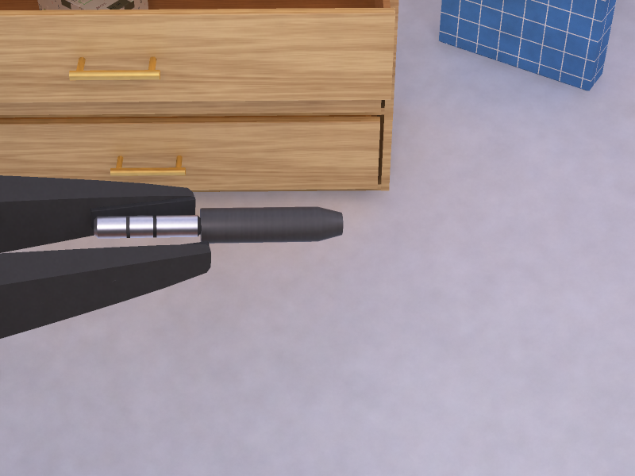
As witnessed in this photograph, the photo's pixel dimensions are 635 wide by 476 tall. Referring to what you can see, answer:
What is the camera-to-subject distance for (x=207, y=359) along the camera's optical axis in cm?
158.7

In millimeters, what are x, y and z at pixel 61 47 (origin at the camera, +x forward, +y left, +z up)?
(1447, 291, 217)

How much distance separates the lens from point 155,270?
34.7 centimetres

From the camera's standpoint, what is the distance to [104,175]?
1.779 metres

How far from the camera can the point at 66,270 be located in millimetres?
335

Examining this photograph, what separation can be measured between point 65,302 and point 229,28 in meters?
1.121

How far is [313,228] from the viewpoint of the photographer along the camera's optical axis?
36.4cm

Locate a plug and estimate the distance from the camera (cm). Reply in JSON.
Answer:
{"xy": [229, 225], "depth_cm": 36.0}

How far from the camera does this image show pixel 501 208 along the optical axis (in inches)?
70.56

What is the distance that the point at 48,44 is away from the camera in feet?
4.738

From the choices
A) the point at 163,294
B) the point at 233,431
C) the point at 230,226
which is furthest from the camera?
the point at 163,294

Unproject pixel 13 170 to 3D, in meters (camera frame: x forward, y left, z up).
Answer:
(1.771, 0.423, 0.093)

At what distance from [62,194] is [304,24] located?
3.601 feet

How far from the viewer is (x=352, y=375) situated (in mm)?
1568

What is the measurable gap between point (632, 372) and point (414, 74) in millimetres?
662

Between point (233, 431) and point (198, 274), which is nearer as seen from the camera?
point (198, 274)

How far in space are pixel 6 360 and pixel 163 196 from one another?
1278mm

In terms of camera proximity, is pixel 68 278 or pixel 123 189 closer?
pixel 68 278
